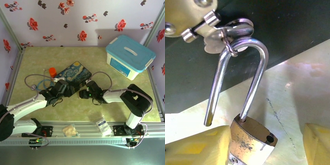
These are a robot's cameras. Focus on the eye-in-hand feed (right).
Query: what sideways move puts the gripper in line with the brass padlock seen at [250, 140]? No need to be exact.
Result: Measured left/right from the fingertips, the brass padlock seen at [250, 140] sits 0.01 m to the left.
